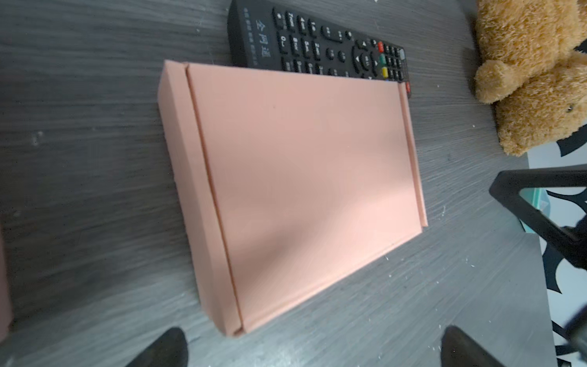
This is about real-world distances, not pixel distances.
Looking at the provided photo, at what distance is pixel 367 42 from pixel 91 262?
217 mm

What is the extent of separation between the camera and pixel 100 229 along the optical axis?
0.392ft

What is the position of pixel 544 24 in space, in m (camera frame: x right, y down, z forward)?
(0.308, -0.181, 0.309)

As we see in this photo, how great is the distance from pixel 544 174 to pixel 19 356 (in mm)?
256

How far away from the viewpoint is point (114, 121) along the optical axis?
0.127 metres

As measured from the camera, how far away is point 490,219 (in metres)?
0.345

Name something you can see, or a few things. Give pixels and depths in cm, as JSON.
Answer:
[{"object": "black remote", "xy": [316, 37], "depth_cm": 17.5}]

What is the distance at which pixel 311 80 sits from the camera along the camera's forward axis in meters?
0.141

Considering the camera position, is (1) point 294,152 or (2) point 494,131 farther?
(2) point 494,131

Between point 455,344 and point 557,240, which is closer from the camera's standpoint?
point 455,344

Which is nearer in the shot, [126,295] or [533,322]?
[126,295]

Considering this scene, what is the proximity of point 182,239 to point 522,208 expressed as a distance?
0.647 ft

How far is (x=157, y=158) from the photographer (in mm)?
135

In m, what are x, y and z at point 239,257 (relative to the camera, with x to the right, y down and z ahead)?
(-0.021, 0.028, 0.109)

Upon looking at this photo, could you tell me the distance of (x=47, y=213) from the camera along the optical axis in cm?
11.1

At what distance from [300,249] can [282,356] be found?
79mm

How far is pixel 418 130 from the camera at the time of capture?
0.265 meters

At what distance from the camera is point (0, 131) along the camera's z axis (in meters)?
0.107
